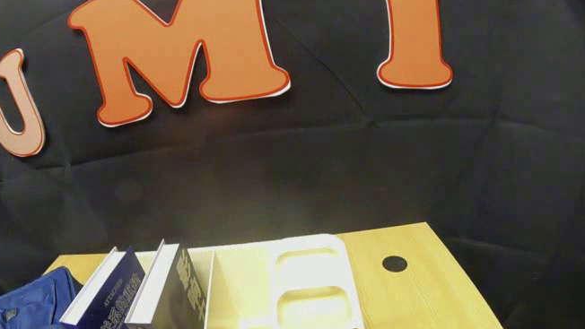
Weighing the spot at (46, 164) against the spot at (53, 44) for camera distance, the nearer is the spot at (53, 44).
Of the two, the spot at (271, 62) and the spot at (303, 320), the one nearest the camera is the spot at (303, 320).
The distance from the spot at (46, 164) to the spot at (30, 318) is 40 cm.
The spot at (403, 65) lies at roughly 47 cm from the camera.
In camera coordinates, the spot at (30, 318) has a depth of 31 cm.
